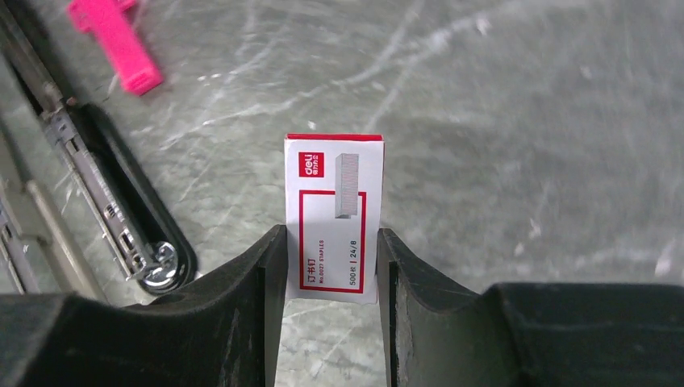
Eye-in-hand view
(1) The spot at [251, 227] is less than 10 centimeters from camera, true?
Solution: No.
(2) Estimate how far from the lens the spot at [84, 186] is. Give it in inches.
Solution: Roughly 9.1 inches from the viewpoint.
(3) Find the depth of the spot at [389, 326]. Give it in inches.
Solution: Roughly 4.4 inches from the viewpoint.
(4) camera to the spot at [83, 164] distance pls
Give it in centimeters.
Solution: That's 23.1 centimeters.
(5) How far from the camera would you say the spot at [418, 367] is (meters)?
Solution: Close to 0.071 meters.
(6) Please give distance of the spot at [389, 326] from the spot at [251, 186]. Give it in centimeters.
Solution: I get 16.4 centimeters.
